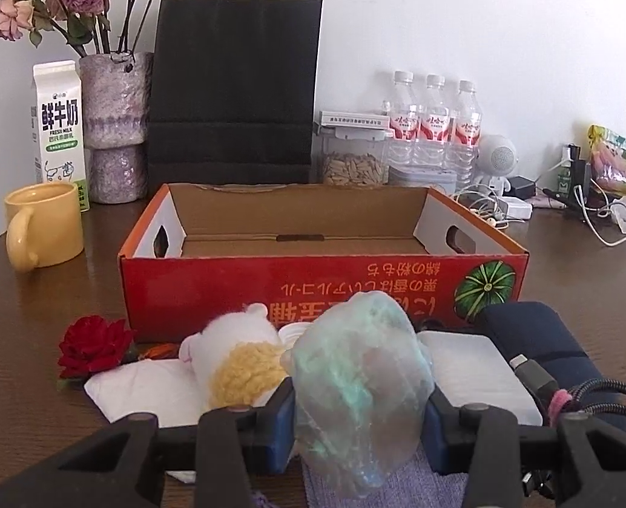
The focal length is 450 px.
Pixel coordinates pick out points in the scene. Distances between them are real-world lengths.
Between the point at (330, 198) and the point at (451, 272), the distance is 0.23 m.
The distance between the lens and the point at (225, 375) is 0.21 m.
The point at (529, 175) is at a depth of 0.87 m.
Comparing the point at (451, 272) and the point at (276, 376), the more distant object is the point at (451, 272).
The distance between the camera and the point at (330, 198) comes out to 0.54 m.
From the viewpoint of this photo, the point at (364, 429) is 0.12 m away.
